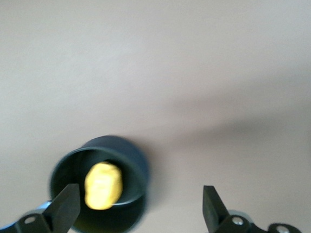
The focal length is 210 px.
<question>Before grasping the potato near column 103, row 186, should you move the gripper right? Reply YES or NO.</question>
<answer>NO</answer>
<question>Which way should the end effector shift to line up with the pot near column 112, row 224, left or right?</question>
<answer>Left</answer>
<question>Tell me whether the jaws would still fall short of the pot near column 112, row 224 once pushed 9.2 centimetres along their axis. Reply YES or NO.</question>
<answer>YES</answer>
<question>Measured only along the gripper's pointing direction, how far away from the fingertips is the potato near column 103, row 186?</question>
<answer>Around 182 millimetres</answer>
